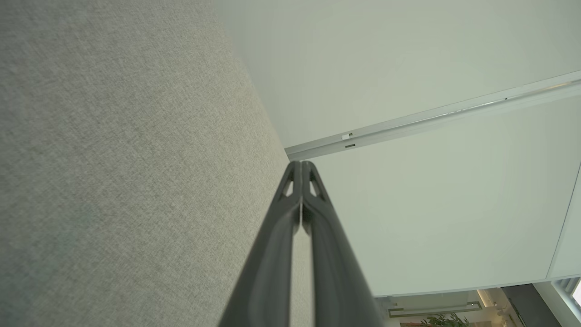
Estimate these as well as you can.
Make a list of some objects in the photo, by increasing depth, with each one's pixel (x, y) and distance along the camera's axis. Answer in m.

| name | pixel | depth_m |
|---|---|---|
| gray fabric panel | [142, 163] | 0.157 |
| white cabinet | [482, 202] | 0.834 |

